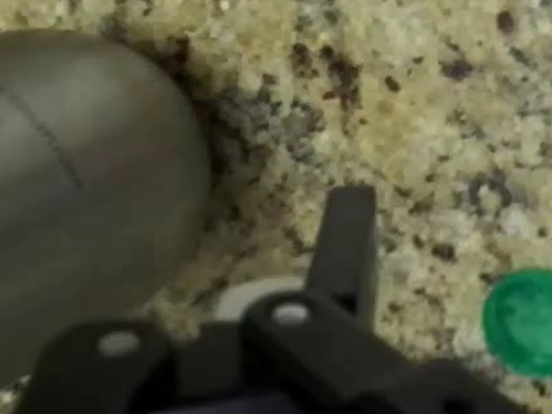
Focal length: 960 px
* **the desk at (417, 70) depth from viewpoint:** 0.27 metres
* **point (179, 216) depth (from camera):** 0.29 metres
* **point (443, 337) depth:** 0.30 metres
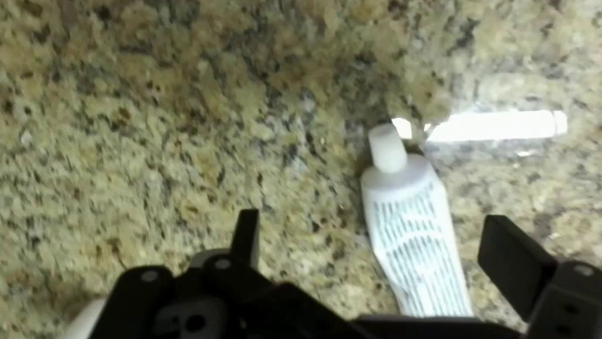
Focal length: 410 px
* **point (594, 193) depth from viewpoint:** 0.23 metres
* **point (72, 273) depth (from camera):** 0.29 metres
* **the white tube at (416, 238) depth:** 0.23 metres
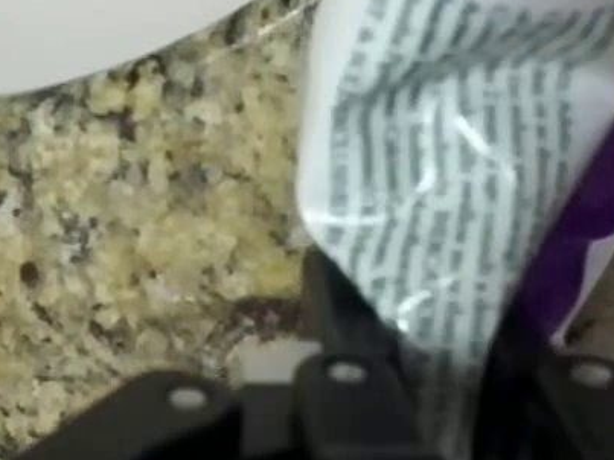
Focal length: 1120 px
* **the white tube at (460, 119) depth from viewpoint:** 0.14 metres
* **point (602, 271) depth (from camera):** 0.22 metres
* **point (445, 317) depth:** 0.15 metres
